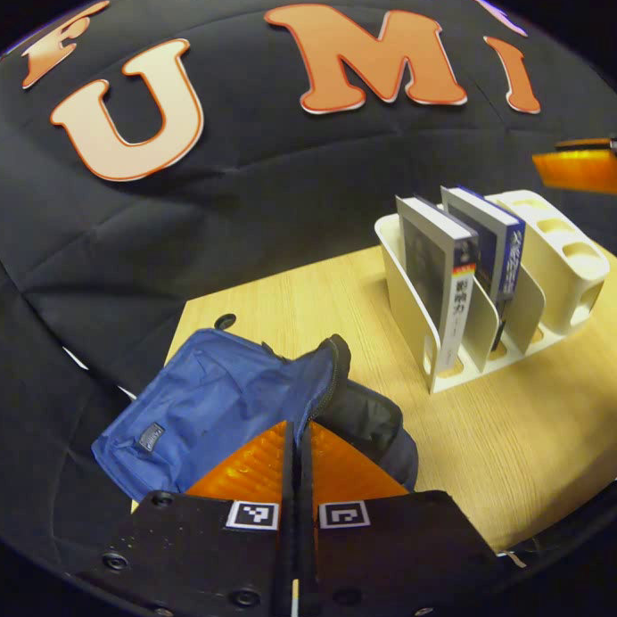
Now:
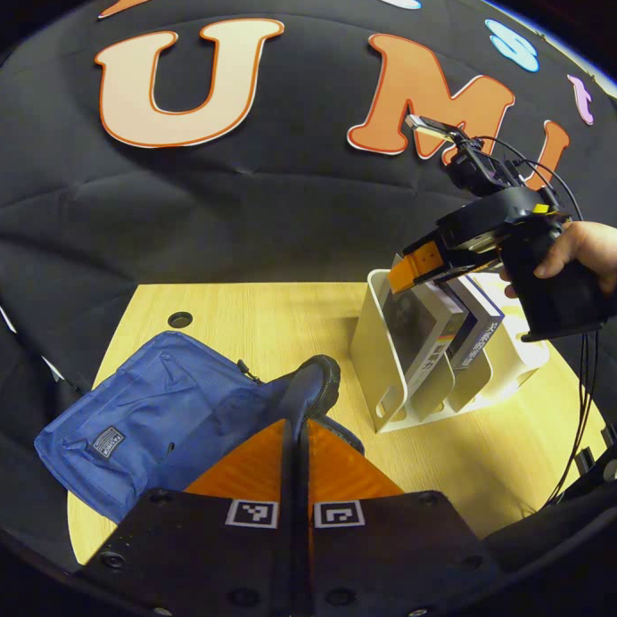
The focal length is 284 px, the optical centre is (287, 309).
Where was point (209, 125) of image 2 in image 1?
[178, 141]
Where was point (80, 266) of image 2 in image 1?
[125, 295]
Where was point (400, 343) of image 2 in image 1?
[425, 290]
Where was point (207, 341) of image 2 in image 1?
[244, 333]
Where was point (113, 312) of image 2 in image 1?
[168, 330]
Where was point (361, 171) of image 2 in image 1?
[337, 133]
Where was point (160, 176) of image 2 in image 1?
[160, 198]
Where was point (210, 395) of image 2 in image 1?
[239, 380]
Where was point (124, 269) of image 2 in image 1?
[168, 290]
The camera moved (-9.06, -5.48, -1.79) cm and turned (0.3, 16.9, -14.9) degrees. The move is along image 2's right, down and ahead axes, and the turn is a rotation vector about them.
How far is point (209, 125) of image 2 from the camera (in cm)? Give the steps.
Same point in image 1: (178, 141)
Lens distortion: too large to triangulate
Estimated depth ≈ 38.1 cm
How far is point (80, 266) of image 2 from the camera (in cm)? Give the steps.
Same point in image 1: (125, 295)
Lens distortion: too large to triangulate
Estimated depth ≈ 54.0 cm
